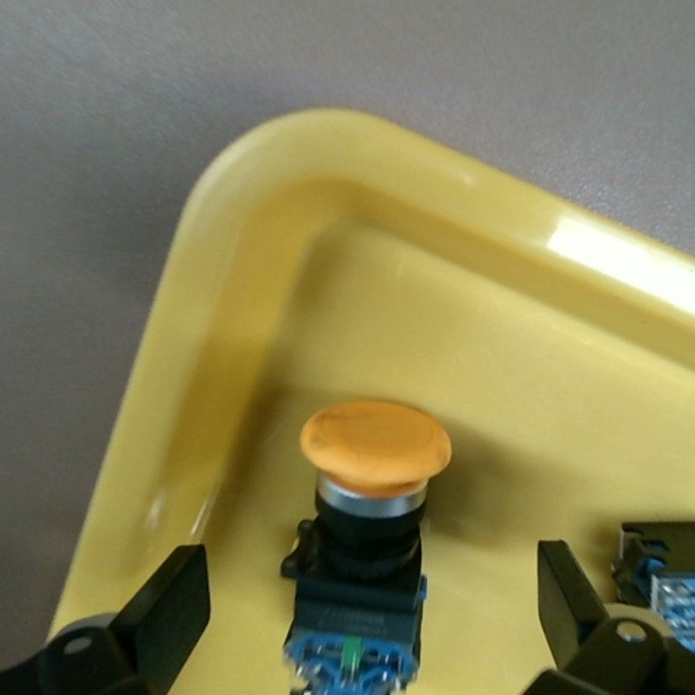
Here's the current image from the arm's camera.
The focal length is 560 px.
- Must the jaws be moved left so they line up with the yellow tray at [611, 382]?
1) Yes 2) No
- 2) No
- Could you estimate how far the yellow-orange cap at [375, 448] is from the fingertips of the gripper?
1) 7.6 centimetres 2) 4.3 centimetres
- 2) 4.3 centimetres
